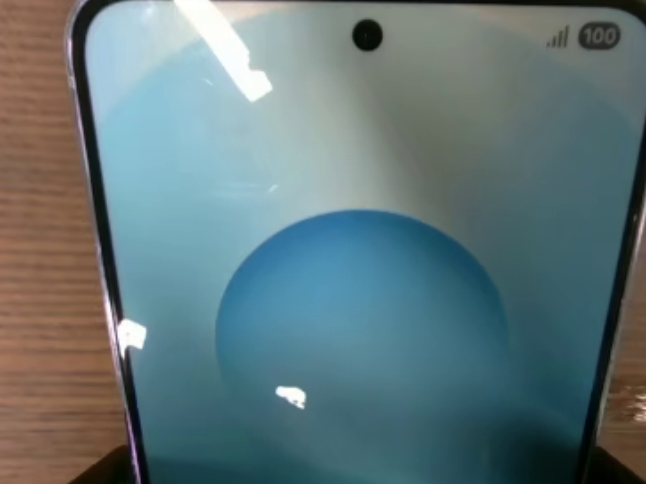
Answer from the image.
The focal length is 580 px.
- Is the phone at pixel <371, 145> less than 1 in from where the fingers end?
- no
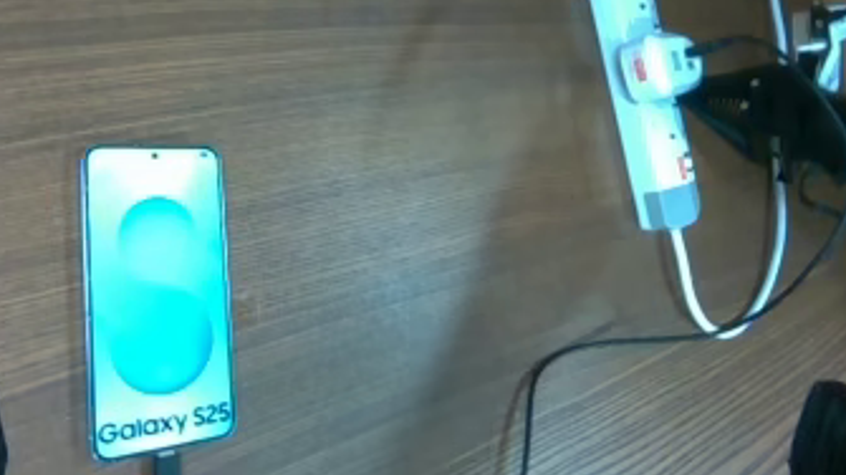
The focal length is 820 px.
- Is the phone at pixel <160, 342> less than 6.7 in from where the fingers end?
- no
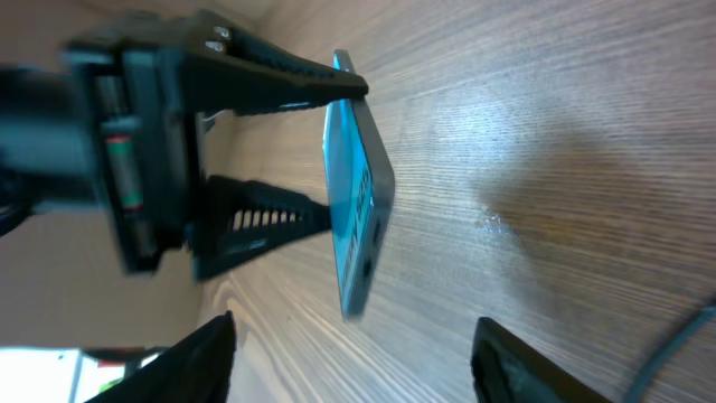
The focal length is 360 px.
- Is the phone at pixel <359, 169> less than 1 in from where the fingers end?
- no
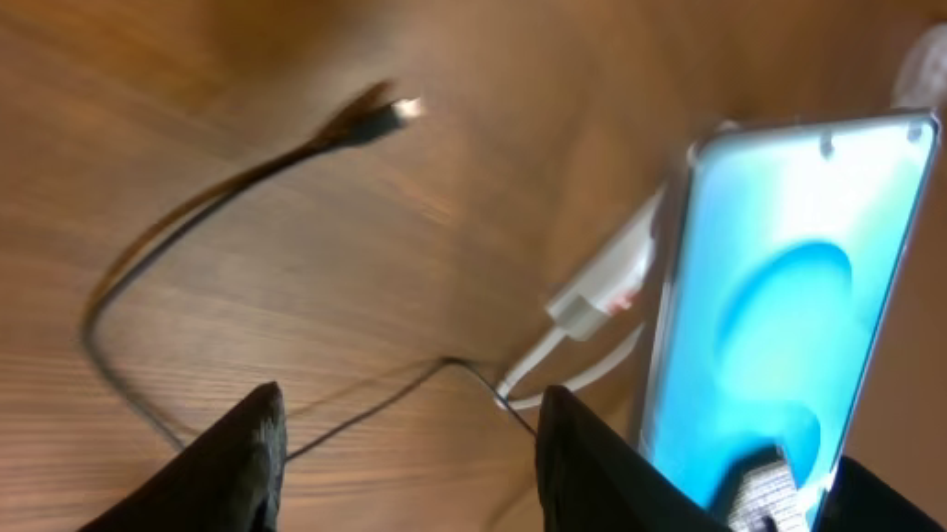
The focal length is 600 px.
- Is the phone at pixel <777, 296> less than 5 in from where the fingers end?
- yes
